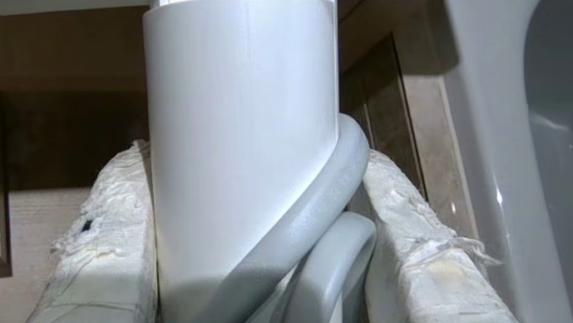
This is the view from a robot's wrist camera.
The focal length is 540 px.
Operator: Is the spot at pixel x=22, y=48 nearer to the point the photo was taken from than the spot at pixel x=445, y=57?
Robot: Yes.
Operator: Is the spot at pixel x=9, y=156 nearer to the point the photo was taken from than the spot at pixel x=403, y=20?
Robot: No.
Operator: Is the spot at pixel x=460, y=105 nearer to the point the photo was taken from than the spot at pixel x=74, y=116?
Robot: Yes.
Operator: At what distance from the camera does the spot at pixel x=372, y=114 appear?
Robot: Approx. 0.590 m.
